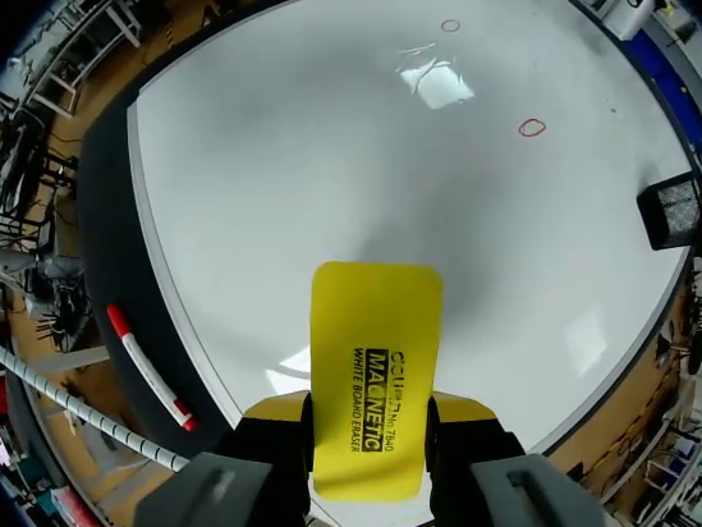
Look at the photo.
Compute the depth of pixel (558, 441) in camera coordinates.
16.1 cm.
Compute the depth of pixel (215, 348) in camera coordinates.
18.1 cm.
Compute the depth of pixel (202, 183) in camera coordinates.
19.5 cm.
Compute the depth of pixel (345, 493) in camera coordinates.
8.9 cm.
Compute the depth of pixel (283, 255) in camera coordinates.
18.5 cm.
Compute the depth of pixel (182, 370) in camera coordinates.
18.5 cm.
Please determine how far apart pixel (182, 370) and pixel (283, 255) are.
13.7 cm.
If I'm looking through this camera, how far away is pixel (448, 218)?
18.2 cm.
